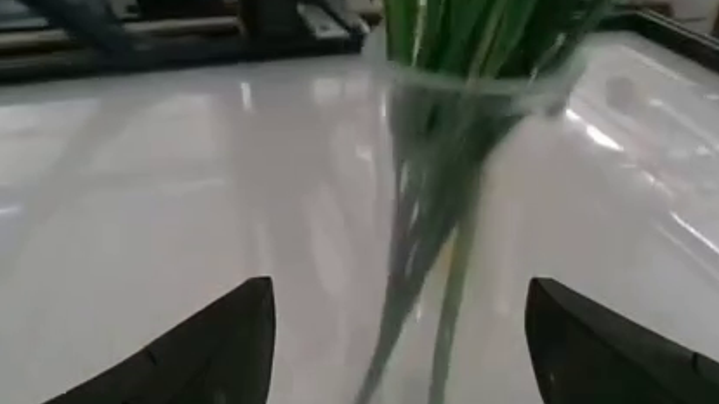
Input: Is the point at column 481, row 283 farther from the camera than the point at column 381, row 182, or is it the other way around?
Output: the point at column 381, row 182
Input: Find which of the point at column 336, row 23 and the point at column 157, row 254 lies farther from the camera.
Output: the point at column 336, row 23
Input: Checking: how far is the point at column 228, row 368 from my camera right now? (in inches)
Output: about 2.9 inches
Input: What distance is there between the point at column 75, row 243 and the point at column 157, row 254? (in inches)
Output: about 1.8 inches
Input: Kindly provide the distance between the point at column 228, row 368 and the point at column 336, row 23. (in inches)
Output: about 19.4 inches
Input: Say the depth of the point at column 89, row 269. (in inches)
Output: about 10.9 inches
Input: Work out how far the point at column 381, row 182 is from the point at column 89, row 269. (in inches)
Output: about 6.7 inches
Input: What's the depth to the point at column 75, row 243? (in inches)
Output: about 11.6 inches
